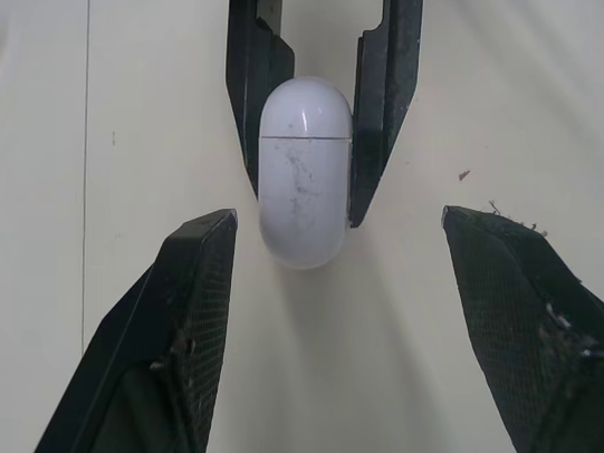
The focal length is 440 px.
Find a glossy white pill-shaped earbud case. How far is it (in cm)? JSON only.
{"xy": [304, 180], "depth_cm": 9.7}
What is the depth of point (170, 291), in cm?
6.7
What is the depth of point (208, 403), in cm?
7.4
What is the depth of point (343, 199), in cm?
10.3
